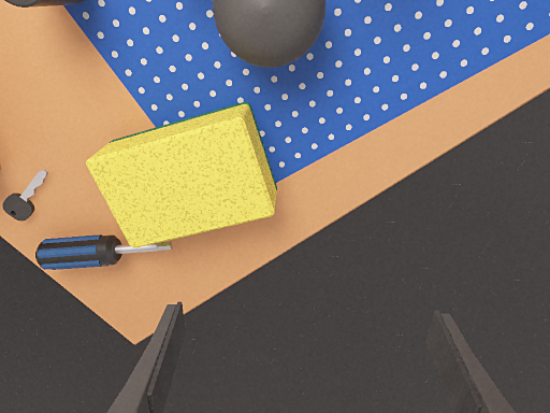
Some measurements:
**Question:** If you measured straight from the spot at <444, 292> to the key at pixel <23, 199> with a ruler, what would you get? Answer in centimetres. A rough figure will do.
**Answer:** Best guess: 141 centimetres.

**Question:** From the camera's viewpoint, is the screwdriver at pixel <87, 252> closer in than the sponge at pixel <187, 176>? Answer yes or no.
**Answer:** No

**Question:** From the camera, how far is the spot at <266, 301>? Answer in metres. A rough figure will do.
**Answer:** Estimated at 1.49 metres.

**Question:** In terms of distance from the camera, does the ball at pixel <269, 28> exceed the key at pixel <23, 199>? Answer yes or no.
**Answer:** No

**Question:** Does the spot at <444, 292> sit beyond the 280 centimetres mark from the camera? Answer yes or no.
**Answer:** No

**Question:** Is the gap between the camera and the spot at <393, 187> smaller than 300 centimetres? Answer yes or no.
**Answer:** Yes

